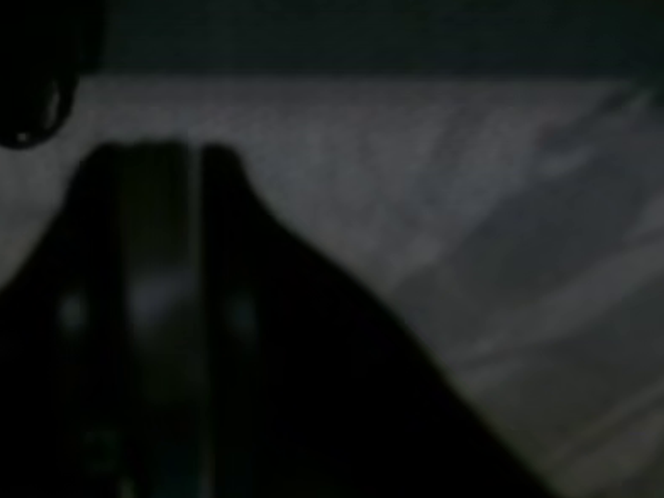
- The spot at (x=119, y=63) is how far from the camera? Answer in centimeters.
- 65.5cm.
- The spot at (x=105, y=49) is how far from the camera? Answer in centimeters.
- 64.5cm.
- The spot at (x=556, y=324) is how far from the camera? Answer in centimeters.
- 88.4cm.
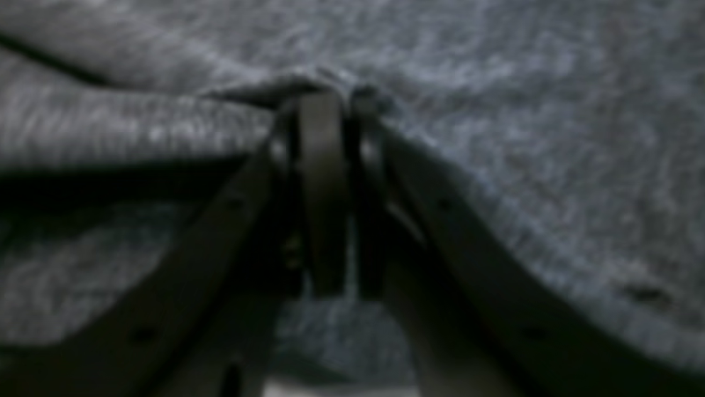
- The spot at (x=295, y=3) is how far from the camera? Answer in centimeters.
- 15.5cm.
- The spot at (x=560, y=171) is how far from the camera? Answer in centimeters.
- 15.8cm.
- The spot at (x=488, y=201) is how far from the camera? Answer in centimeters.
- 14.4cm.
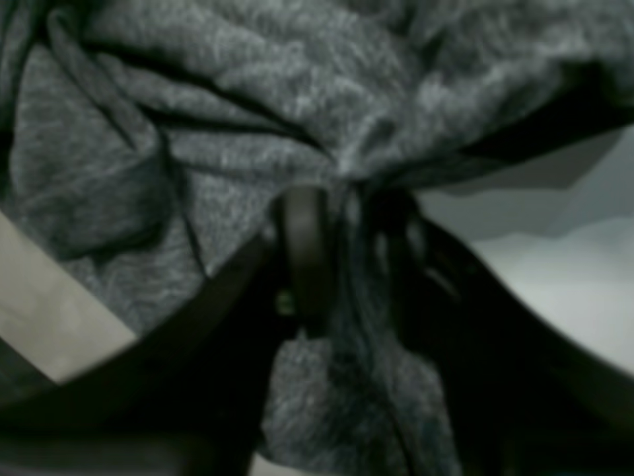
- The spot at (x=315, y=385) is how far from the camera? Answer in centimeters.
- 12.1cm.
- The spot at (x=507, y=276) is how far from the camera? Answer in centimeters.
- 11.1cm.
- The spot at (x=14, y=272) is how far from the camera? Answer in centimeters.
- 20.9cm.
